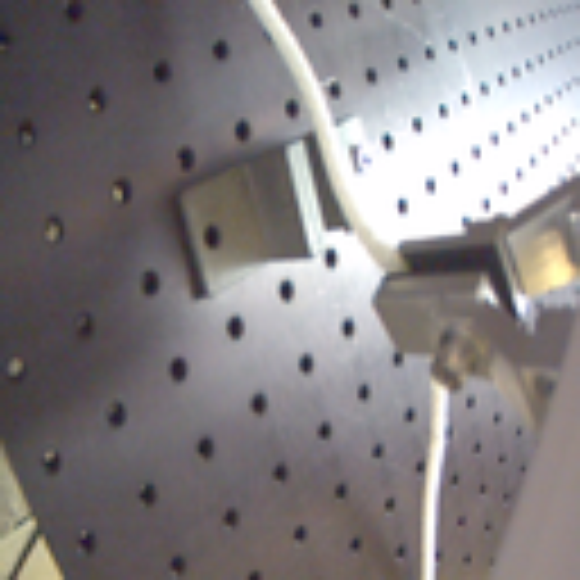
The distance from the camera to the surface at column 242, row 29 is 172 mm.
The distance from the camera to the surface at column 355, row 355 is 210 mm.
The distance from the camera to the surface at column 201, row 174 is 165 mm.
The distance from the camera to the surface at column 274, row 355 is 185 mm.
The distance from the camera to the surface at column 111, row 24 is 143 mm.
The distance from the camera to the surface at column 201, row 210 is 162 mm.
